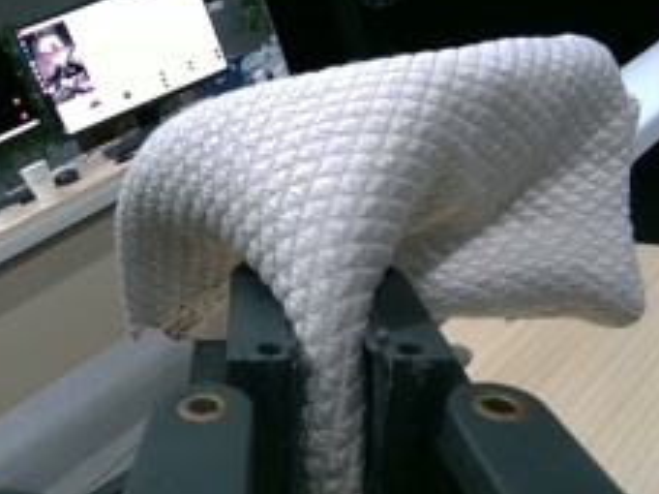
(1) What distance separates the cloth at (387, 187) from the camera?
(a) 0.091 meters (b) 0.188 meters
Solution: (a) 0.091 meters
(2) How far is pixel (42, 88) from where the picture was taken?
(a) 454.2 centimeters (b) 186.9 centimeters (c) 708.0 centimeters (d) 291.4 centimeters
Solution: (b) 186.9 centimeters
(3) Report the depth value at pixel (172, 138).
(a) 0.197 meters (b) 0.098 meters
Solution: (b) 0.098 meters
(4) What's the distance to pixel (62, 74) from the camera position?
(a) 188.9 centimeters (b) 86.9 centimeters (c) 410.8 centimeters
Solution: (a) 188.9 centimeters
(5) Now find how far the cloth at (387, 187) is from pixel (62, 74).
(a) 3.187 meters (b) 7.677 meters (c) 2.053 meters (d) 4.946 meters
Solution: (c) 2.053 meters
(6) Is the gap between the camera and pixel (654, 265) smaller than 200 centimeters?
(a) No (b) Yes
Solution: (b) Yes
